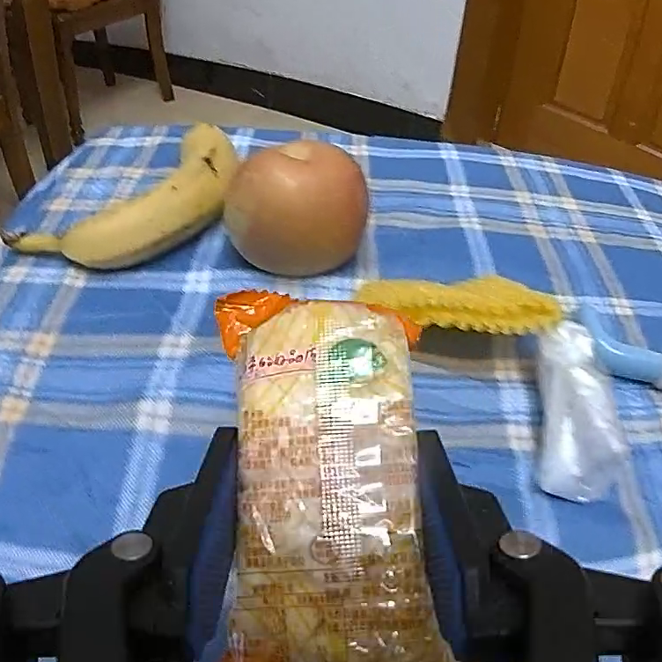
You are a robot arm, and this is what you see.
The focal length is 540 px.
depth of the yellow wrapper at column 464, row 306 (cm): 21.0
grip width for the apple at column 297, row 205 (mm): 68
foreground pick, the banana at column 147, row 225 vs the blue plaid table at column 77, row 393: blue plaid table
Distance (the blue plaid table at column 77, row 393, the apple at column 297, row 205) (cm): 12.4
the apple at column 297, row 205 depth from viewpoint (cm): 23.3
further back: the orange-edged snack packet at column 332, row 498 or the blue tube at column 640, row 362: blue tube
